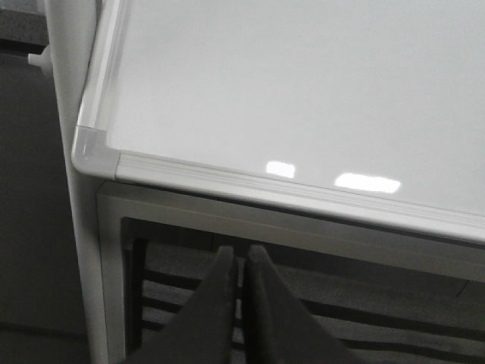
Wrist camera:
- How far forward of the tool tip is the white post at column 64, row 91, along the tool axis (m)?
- ~0.145 m
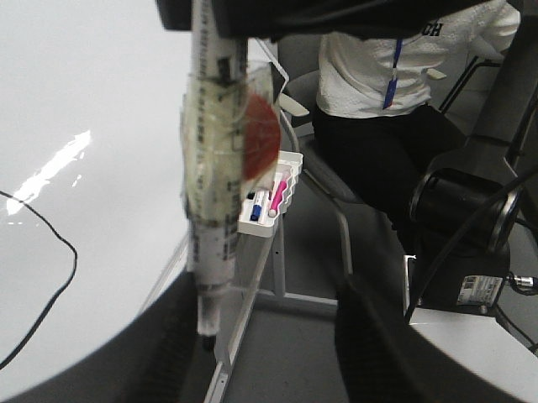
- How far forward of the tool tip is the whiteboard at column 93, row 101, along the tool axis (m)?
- ~0.354 m
